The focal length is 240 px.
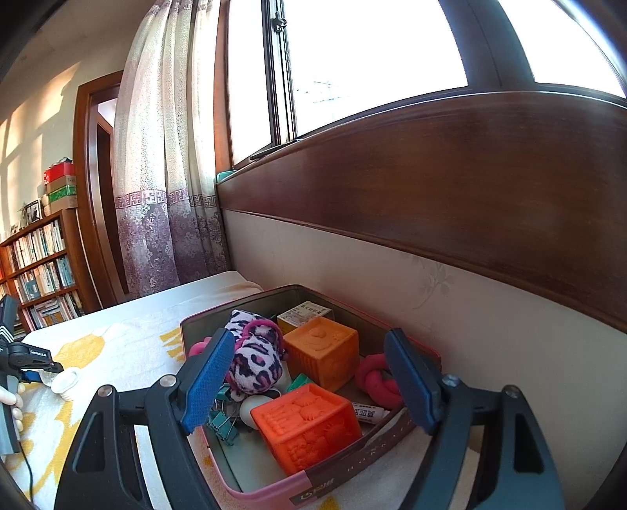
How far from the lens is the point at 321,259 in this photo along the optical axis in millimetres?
324

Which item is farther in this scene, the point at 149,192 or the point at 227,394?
the point at 149,192

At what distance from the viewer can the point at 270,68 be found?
0.48 metres

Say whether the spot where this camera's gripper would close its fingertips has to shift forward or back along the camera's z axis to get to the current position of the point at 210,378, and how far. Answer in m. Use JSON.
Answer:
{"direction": "back", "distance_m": 0.048}

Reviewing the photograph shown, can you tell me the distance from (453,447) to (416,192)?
0.16 m

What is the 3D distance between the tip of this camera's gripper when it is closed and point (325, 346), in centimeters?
8.0

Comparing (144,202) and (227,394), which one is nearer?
(227,394)

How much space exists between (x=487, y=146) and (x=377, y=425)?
6.74 inches

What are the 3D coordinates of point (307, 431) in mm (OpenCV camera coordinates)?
(0, 90, 111)

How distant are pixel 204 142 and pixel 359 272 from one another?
2.906ft

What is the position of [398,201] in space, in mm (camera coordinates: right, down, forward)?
(70, -52, 171)

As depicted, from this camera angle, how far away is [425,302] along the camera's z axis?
0.18m

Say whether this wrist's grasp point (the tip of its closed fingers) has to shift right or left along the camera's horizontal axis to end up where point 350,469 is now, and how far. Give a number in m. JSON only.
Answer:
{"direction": "right", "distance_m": 0.026}

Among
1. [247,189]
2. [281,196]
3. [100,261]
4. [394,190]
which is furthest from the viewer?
[100,261]

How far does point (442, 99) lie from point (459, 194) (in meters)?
0.06

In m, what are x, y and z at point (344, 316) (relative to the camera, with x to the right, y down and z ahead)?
(0.042, 0.055, 0.269)

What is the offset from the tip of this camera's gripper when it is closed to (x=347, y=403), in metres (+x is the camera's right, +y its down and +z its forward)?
(0.022, 0.044, -0.003)

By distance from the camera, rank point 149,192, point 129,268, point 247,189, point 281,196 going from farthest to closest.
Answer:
point 129,268 > point 149,192 > point 247,189 > point 281,196

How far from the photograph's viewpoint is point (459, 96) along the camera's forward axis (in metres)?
0.10

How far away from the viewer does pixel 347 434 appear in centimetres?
11.8

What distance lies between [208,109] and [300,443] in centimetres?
108.9

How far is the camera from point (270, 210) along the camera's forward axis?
0.42 m

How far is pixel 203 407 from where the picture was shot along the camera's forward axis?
2.77 inches

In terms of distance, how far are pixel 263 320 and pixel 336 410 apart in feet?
0.35

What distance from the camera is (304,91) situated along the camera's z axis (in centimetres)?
48.3

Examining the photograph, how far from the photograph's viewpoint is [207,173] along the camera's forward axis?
2.787 feet

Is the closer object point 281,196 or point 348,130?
point 348,130
